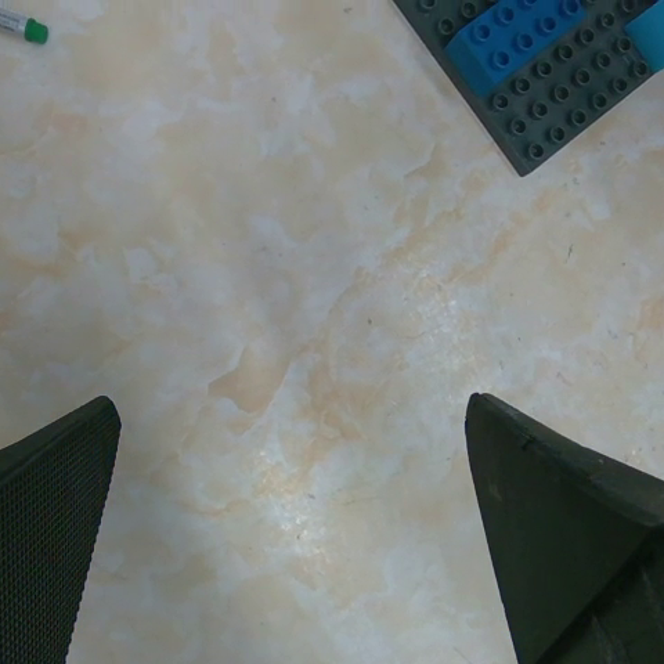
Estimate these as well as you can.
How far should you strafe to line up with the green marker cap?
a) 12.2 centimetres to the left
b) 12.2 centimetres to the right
a)
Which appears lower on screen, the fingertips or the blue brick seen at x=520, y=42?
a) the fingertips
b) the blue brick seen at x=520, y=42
a)
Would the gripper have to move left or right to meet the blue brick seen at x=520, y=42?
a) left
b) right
b)
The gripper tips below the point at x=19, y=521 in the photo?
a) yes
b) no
b)
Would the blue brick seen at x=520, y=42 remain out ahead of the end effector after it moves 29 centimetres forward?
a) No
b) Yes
a)
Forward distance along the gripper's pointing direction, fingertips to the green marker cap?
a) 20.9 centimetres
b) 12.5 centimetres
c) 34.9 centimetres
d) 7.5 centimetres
a)
